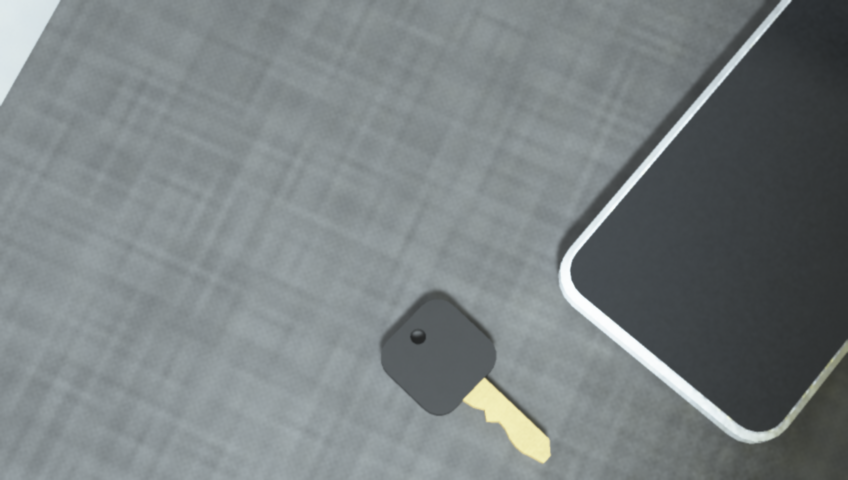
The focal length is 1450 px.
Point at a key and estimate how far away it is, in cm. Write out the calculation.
Position in the image: (455, 372)
Endpoints: (404, 324), (545, 459)
Size in pixels = sqrt((545 - 404)^2 + (459 - 324)^2) = 195 px
Actual size: about 4.8 cm
Depth = focal length * actual size / size in pixels = 1450 * 4.8 / 195 = 35.7 cm
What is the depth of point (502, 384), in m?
0.361
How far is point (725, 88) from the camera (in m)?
0.372
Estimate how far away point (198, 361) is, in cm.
36.1
